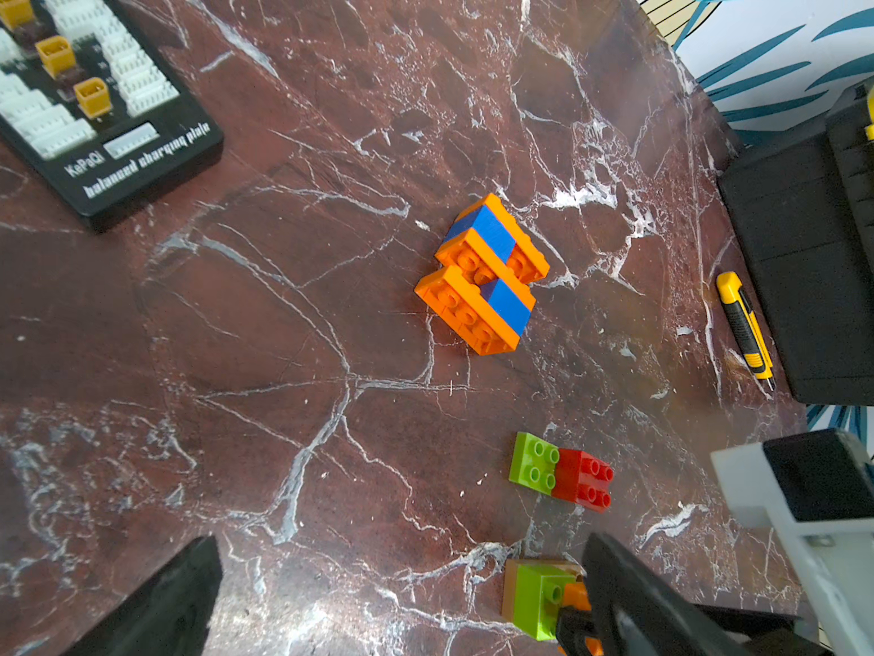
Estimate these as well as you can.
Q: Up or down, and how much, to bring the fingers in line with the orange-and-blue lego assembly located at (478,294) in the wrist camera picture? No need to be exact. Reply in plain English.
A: The vertical component of the orange-and-blue lego assembly located at (478,294)'s offset from the gripper axis, in the wrist image, is 0.01 m up.
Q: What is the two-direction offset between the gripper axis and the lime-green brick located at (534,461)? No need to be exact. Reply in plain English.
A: The sideways and vertical offset from the gripper's axis to the lime-green brick located at (534,461) is 0.09 m right and 0.10 m down.
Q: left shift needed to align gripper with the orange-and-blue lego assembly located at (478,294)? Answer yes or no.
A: no
